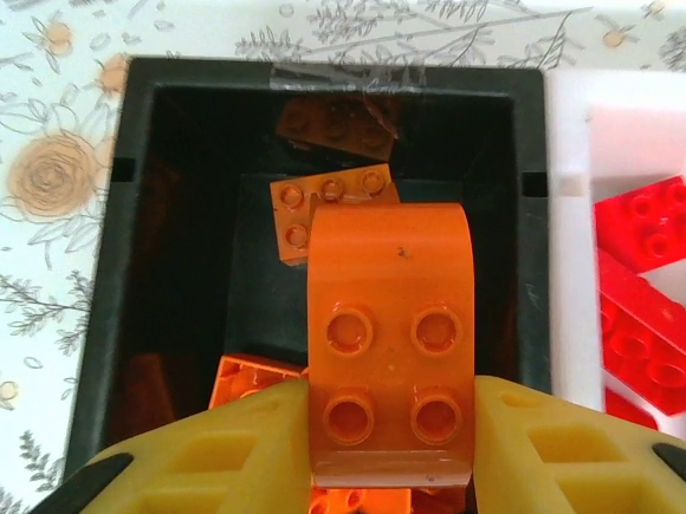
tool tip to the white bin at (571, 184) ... 7.4 centimeters.
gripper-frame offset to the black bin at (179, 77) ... Left by 6.0 centimeters, up by 5.4 centimeters and forward by 6.6 centimeters.
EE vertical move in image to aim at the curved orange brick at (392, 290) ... Up.
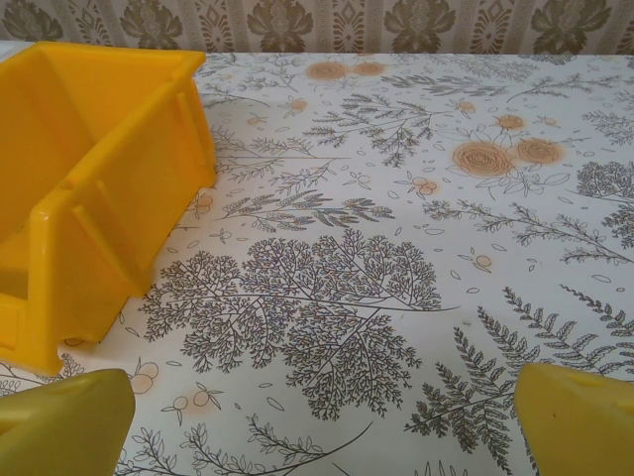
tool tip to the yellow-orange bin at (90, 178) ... 12.8 centimeters.
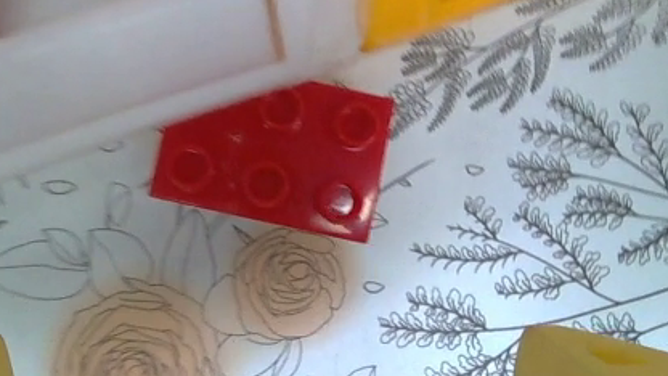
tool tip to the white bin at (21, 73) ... 6.3 centimeters.
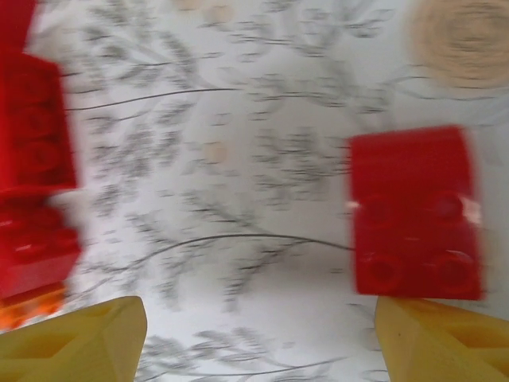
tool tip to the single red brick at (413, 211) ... 5.2 centimeters.
